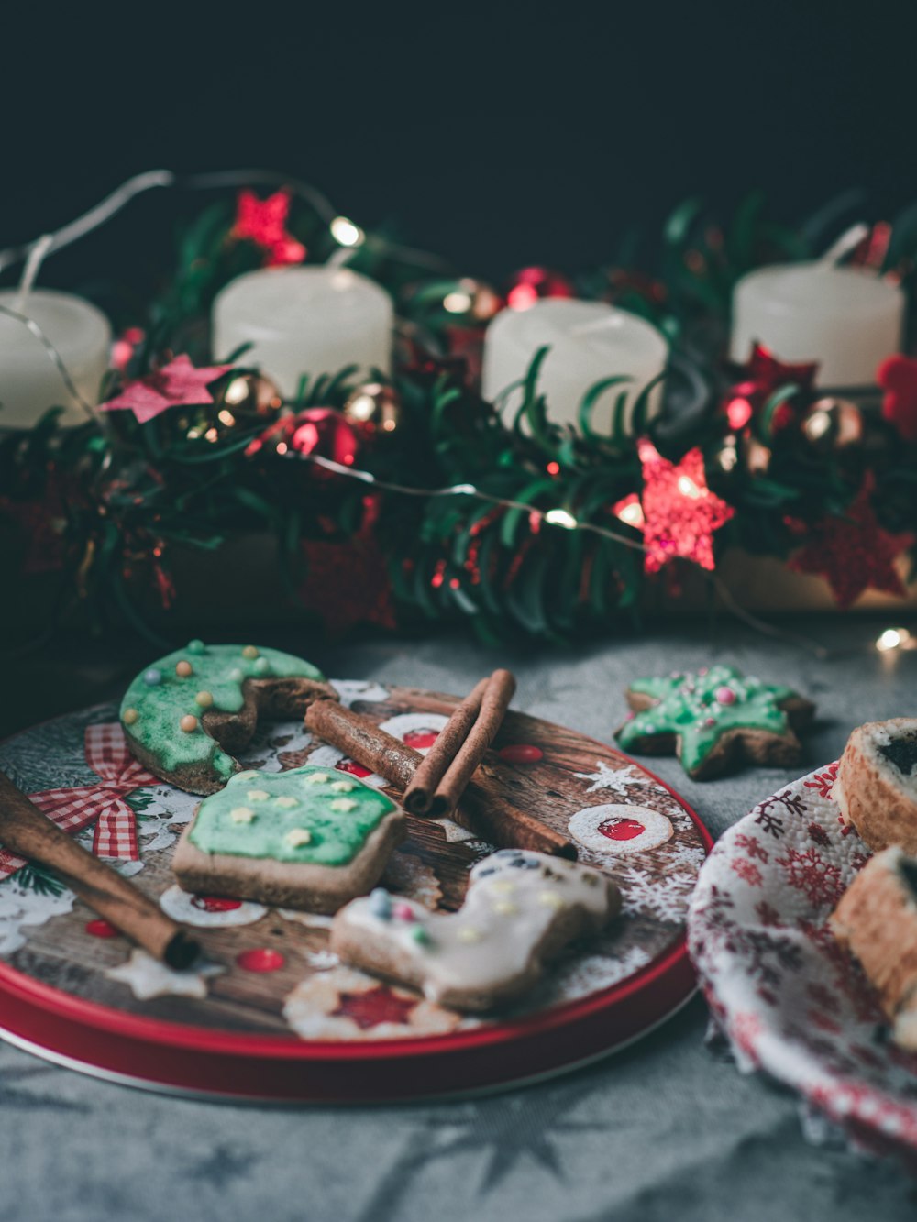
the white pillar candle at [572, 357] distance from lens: 0.729 m.
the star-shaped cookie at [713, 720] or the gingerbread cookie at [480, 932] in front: The gingerbread cookie.
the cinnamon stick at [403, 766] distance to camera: 0.621 m.
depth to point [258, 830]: 0.574 m.
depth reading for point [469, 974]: 0.530 m.
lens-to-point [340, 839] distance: 0.571 m.
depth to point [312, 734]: 0.653 m.
